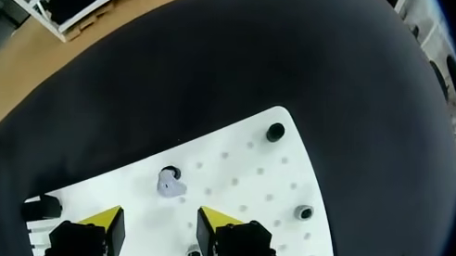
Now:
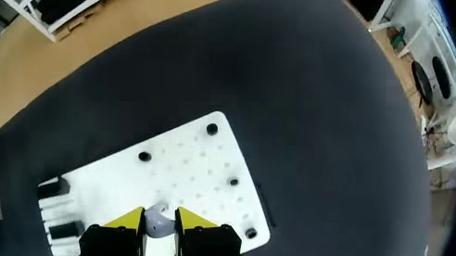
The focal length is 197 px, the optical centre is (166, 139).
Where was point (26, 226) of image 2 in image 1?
[15, 247]
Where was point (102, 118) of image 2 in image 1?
[108, 115]
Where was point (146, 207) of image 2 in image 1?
[172, 248]
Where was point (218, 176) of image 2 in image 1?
[280, 204]
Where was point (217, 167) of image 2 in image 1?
[279, 190]
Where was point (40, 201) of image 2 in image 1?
[28, 222]
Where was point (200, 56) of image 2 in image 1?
[244, 33]
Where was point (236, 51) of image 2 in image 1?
[289, 31]
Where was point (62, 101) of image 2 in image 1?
[58, 94]
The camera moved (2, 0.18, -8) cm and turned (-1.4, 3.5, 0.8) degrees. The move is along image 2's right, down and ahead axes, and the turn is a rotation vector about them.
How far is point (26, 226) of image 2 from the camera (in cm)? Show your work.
In image 1: (15, 247)
Lens distortion: too large to triangulate
Depth ~ 26.6 cm
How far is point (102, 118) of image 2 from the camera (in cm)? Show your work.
In image 1: (108, 115)
Lens distortion: small
Without the rotation = (108, 115) rotated by (1.4, -3.5, -0.8) degrees = (94, 110)
Parallax in x = 94 - 102 = -8 px, too small to triangulate
Depth ~ 26.4 cm
